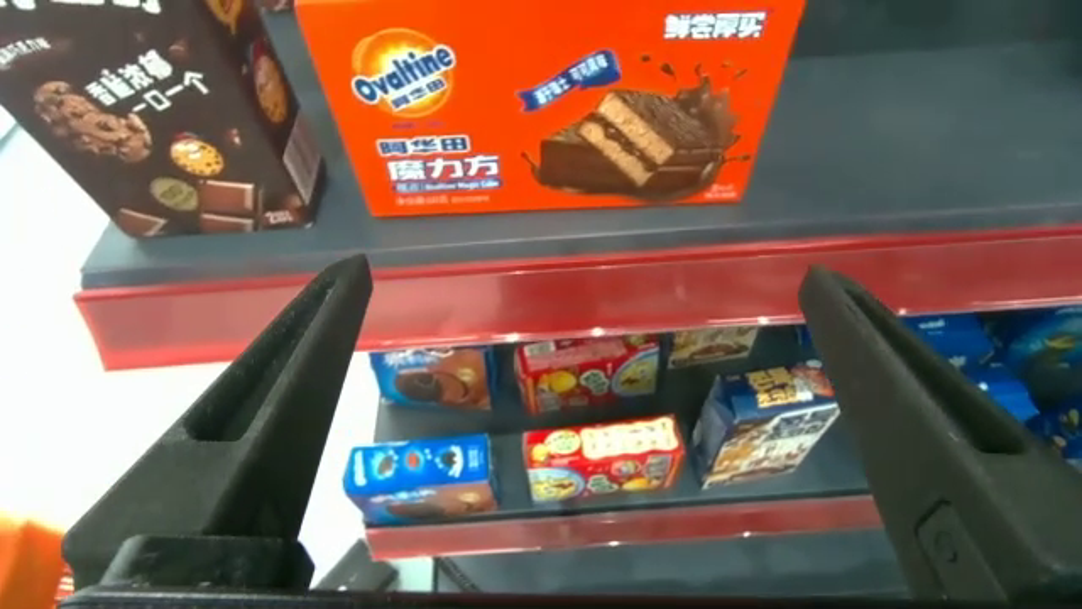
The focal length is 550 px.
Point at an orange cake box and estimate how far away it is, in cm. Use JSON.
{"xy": [558, 104], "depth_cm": 21.0}
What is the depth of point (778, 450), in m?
0.534
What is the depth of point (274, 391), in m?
0.086
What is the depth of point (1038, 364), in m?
0.612
